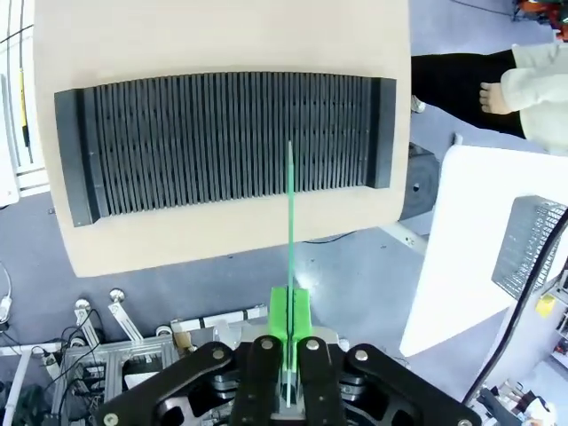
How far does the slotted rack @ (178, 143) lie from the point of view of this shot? approx. 39.3 cm
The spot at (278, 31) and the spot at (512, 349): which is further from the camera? the spot at (512, 349)
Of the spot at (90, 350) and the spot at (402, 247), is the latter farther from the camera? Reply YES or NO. YES
